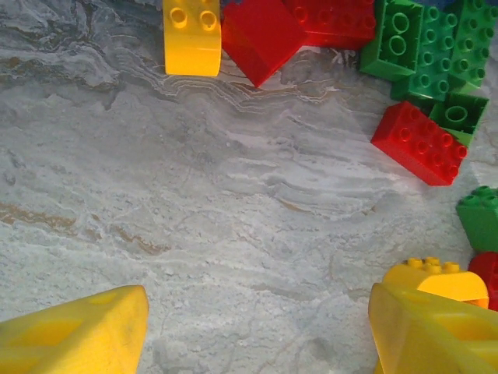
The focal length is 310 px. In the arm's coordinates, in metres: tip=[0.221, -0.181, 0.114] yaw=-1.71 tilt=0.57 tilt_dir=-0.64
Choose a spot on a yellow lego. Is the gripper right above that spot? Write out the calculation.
Yellow lego: at (191, 35)
Where the gripper would land: (209, 251)
Offset right in the picture ≈ -0.014 m
Offset up in the picture ≈ 0.122 m
Picture right, in the arm's axes = (cos(yaw), sin(yaw)) = (cos(-1.71), sin(-1.71)) = (-0.139, -0.990)
Picture up, in the arm's axes = (-sin(yaw), cos(yaw)) = (0.990, -0.139)
Move = offset right · picture right + offset up · picture up = -0.014 · (-0.139, -0.990) + 0.122 · (0.990, -0.139) = (0.123, -0.003) m
Target = tip + move = (0.221, -0.181) + (0.123, -0.003) = (0.344, -0.184) m
Length of the move = √(0.123² + (-0.003)²) = 0.123 m
Lined up (within 0.02 m)? 0.123 ≥ 0.02, so no
